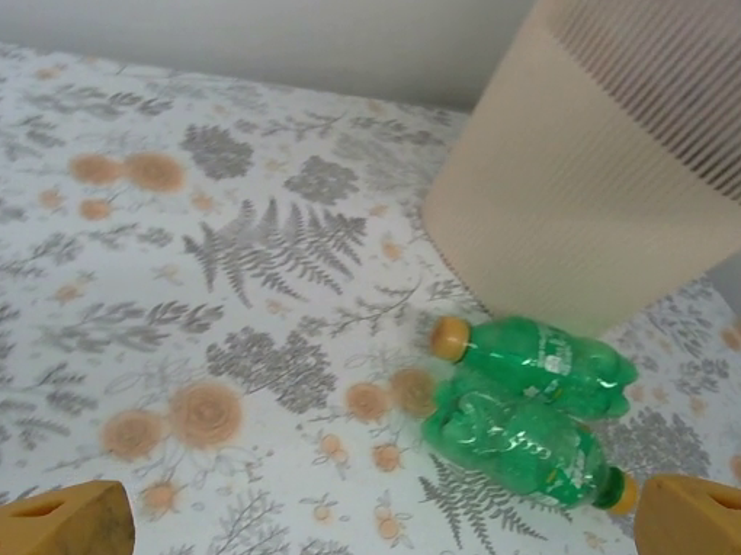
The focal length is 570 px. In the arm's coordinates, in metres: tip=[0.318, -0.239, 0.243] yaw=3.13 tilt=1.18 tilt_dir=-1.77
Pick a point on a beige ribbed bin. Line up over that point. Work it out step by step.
Beige ribbed bin: at (610, 192)
Spot straight below the gripper: below the picture
Gap right in the picture ≈ 0.194 m
Gap up in the picture ≈ 0.248 m
Picture right, in the arm's axes = (cos(yaw), sin(yaw)) = (cos(3.13), sin(3.13)) = (-1.000, 0.012)
Picture up, in the arm's axes = (-sin(yaw), cos(yaw)) = (-0.012, -1.000)
Move = gap right * picture right + gap up * picture up = 0.194 * (-1.000, 0.012) + 0.248 * (-0.012, -1.000) = (-0.197, -0.246) m
Goal = tip + move = (0.318, -0.239) + (-0.197, -0.246) = (0.121, -0.485) m
Length of the move = sqrt((-0.197)^2 + (-0.246)^2) = 0.315 m
Lined up to begin with (within 0.02 m)? 0.315 >= 0.02, so no
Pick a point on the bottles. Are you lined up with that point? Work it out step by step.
Bottles: at (516, 432)
Spot straight below the gripper: below the picture
Gap right in the picture ≈ 0.171 m
Gap up in the picture ≈ 0.127 m
Picture right, in the arm's axes = (cos(yaw), sin(yaw)) = (cos(3.13), sin(3.13)) = (-1.000, 0.012)
Picture up, in the arm's axes = (-sin(yaw), cos(yaw)) = (-0.012, -1.000)
Move = gap right * picture right + gap up * picture up = 0.171 * (-1.000, 0.012) + 0.127 * (-0.012, -1.000) = (-0.173, -0.125) m
Goal = tip + move = (0.318, -0.239) + (-0.173, -0.125) = (0.145, -0.364) m
Length of the move = sqrt((-0.173)^2 + (-0.125)^2) = 0.213 m
Lined up (within 0.02 m)? 0.213 >= 0.02, so no
